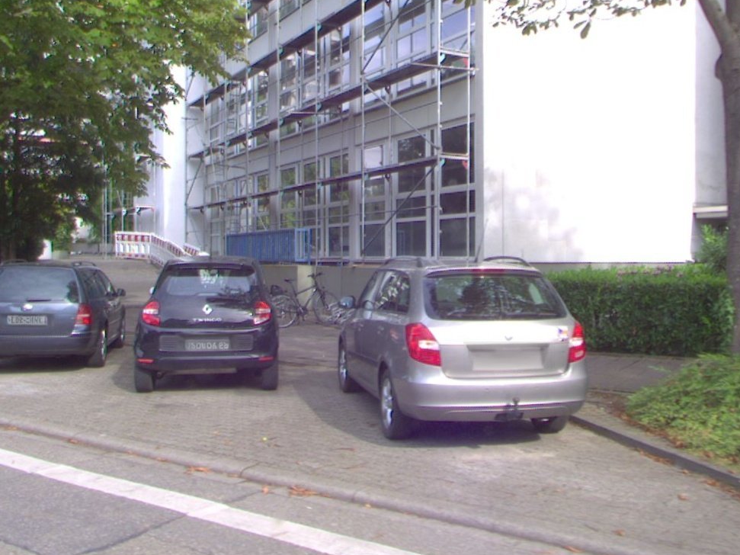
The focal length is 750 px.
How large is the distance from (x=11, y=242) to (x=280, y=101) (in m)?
8.25

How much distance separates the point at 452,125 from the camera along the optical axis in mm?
15990

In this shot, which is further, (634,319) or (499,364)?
(634,319)

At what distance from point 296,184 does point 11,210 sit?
8557 mm

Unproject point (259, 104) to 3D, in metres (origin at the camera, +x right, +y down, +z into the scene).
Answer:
(-3.86, -5.80, 26.04)

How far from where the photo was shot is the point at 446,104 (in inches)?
628

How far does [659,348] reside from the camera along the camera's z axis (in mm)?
10932

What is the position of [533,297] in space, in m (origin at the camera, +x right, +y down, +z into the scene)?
(1.44, 0.17, 6.55)

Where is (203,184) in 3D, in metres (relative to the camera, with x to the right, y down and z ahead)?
(-6.82, -3.69, 30.79)

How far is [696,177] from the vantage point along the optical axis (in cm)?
1802

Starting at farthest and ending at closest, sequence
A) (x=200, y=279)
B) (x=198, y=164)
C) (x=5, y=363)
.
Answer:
(x=198, y=164)
(x=5, y=363)
(x=200, y=279)

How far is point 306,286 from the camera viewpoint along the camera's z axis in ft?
62.4

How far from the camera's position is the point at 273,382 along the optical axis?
8796 mm

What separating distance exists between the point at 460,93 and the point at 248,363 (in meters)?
8.97

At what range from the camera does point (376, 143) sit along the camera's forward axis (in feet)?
61.7

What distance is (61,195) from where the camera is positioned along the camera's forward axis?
20.7 m

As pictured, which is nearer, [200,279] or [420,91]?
[200,279]

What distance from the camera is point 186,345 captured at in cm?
849

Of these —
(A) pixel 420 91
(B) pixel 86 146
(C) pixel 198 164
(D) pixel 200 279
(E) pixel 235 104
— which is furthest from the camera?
(C) pixel 198 164

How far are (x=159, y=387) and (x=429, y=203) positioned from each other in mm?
9054

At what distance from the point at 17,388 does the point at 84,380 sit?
2.71ft

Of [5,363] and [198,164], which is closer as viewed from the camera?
[5,363]

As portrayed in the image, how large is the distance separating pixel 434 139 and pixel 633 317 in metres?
7.12
